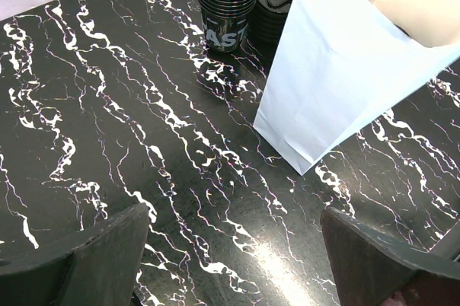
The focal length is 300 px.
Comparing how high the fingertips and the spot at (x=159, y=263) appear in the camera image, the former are higher.
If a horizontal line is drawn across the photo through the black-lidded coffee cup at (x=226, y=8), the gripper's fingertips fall below it.
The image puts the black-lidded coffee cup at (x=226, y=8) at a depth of 41 cm.
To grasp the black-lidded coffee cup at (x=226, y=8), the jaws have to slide left.
